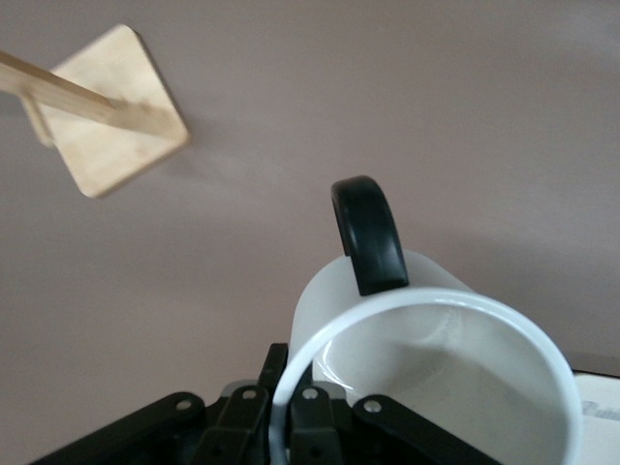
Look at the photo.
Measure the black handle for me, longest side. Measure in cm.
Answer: 3.8 centimeters, roughly.
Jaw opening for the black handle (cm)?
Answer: Just about 1.7 centimeters.
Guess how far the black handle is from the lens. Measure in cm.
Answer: Its depth is about 11.4 centimeters.
